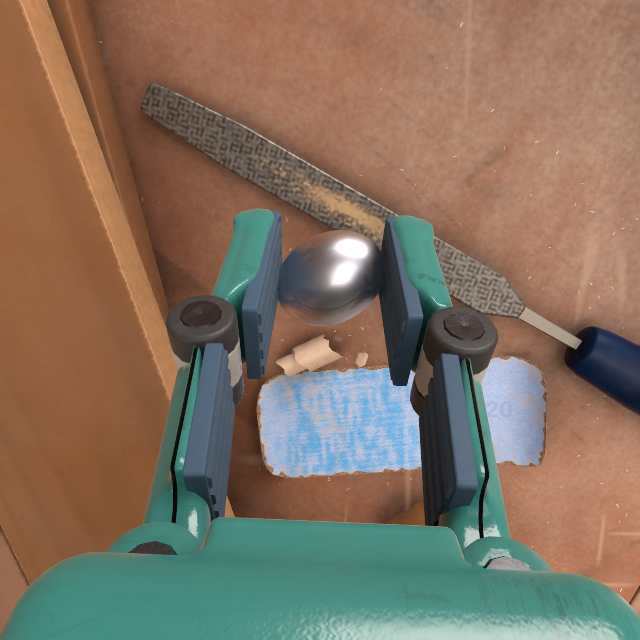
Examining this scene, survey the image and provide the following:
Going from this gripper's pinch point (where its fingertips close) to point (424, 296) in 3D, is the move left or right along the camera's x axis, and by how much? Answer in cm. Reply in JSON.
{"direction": "right", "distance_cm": 2.1}

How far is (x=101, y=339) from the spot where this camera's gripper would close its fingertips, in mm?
116

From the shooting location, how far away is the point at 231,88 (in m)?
0.221

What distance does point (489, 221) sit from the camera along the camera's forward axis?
9.21 inches

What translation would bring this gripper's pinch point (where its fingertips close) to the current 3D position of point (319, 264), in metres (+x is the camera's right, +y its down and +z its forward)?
(-0.003, -0.003, -0.003)

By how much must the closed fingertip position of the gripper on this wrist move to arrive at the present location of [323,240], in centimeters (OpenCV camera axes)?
(-0.2, -1.0, -0.1)

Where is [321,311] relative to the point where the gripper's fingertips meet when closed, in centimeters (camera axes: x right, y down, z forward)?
(-0.3, 1.0, 0.1)

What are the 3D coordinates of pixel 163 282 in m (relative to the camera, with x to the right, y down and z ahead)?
(-0.078, -0.019, 0.242)

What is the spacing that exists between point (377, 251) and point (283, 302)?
3.1cm

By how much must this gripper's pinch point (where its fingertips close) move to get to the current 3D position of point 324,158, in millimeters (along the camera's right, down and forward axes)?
(-1, -64, 92)

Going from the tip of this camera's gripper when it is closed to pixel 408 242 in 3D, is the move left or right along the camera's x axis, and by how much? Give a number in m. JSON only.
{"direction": "right", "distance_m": 0.020}

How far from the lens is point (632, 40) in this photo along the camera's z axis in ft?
0.706

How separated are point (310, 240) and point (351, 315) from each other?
0.96 inches

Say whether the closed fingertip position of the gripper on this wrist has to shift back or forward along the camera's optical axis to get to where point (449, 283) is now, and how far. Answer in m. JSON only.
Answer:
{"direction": "forward", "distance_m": 0.094}

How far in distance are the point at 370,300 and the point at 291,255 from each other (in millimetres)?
26

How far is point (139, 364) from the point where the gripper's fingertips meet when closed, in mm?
108

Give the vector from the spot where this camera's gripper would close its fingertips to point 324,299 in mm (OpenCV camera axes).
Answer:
(-2, 6, -2)

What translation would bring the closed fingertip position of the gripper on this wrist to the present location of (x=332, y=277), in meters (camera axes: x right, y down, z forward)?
(0.000, 0.000, -0.003)

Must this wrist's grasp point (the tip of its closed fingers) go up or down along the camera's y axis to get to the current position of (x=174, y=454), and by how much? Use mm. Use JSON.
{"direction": "down", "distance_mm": 34}

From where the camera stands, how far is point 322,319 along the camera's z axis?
0.456 feet
